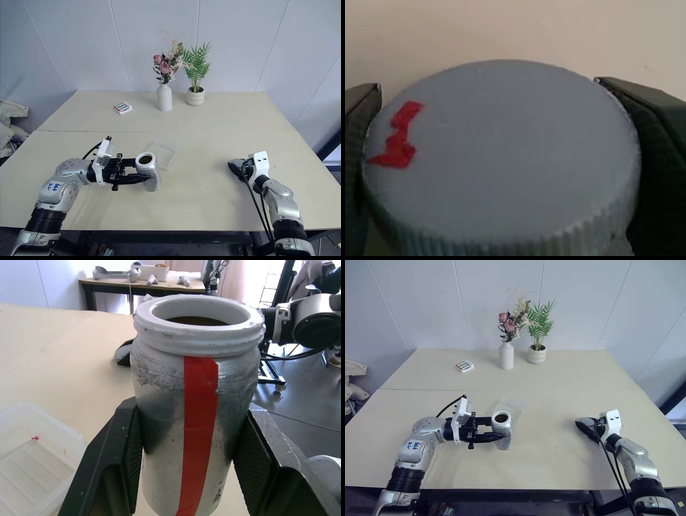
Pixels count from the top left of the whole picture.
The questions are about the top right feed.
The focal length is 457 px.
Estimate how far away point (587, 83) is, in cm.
8.5
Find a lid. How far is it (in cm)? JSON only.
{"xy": [500, 165], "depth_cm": 7.3}
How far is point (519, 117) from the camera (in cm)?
8.1
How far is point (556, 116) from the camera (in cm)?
8.0
